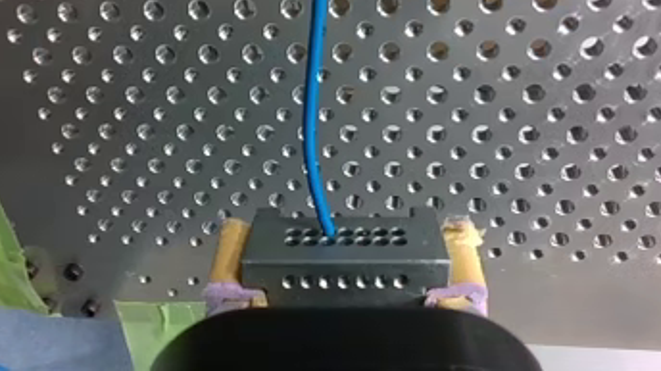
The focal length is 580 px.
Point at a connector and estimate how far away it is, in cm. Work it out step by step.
Pixel: (344, 260)
Opposite edges: (243, 258), (446, 258)
Apparent span = 446 - 243 = 203 px
True span: about 3.8 cm
Depth = focal length * true span / apparent span = 580 * 3.8 / 203 = 10.9 cm
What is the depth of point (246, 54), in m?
0.252
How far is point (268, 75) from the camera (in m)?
0.255
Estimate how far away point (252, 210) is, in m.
0.299
